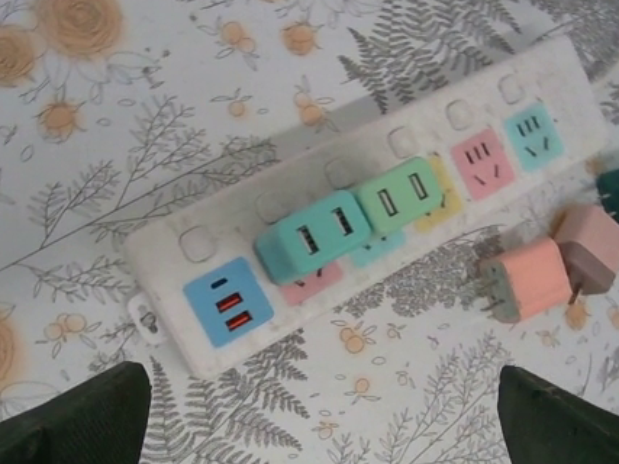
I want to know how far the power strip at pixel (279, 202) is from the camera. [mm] Roughly 284 mm from the viewpoint.
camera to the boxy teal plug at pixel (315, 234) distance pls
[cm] Looks like 24.1 cm.
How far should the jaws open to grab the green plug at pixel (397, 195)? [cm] About 2.5 cm across.
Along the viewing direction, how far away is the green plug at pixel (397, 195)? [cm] The green plug at pixel (397, 195) sits about 25.6 cm away.
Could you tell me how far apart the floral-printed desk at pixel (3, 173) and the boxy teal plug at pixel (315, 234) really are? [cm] Roughly 15.6 cm.
